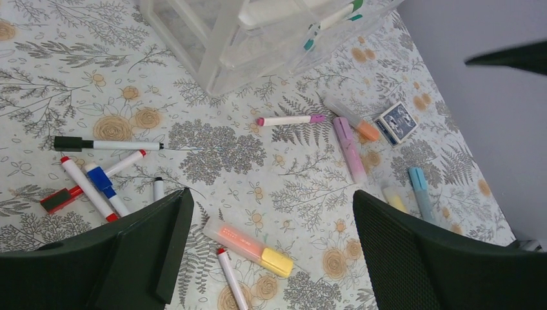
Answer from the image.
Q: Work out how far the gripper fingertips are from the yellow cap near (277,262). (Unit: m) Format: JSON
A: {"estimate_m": 0.206}
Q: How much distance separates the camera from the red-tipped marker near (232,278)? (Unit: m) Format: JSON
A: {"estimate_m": 0.306}
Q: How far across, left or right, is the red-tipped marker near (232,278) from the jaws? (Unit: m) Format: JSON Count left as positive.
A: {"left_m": 0.045}
